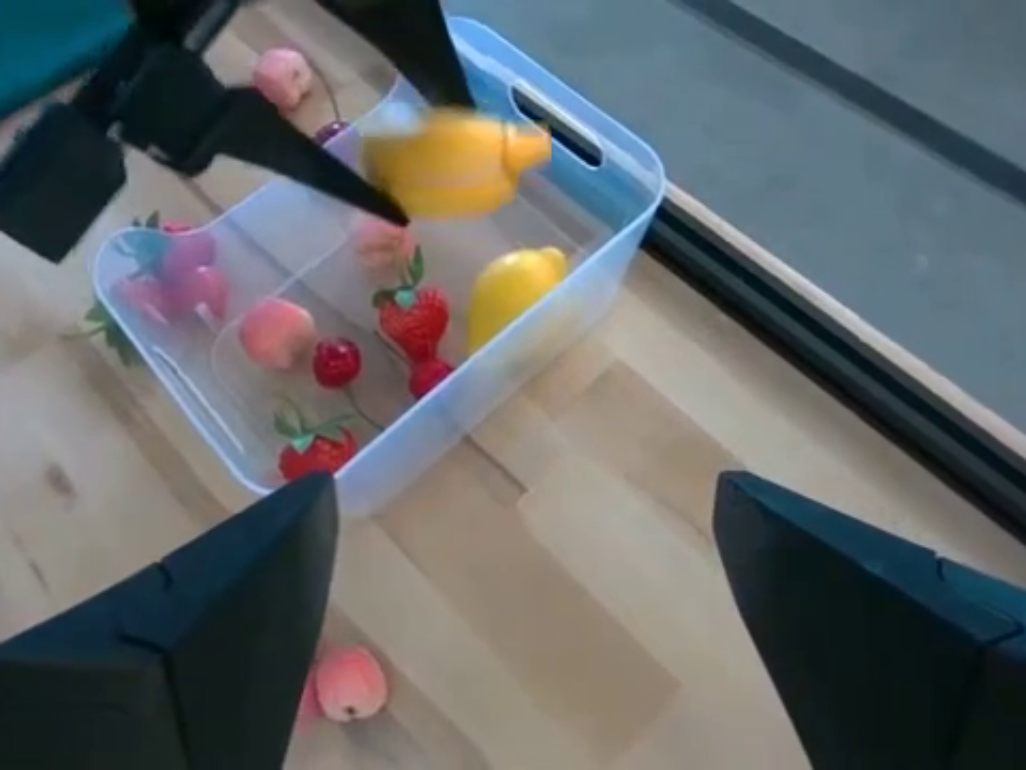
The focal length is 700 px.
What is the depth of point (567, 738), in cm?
26.2
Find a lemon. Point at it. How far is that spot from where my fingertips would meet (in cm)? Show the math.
Where the fingertips would meet: at (551, 503), depth ≈ 10.9 cm
Lemon: at (516, 287), depth ≈ 29.2 cm
Ahead = object depth - fingertip depth = 29.2 - 10.9 = 18.3 cm
Right of the fingertips ≈ 0.3 cm
Down from the fingertips ≈ -5.9 cm
Total distance = √(ahead² + right² + down²) = √(18.3² + 0.3² + (-5.9)²) = 19.2 cm
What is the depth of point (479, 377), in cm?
25.7
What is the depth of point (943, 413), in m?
0.289
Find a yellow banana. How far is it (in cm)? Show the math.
Location: (447, 165)
Edge pixels: (364, 162), (541, 162)
Size in pixels = 541 - 364 = 177 px
Physical size ≈ 6.0 cm
Distance from the camera = focal length · physical size / size in pixels = 700 · 6.0 / 177 = 23.7 cm
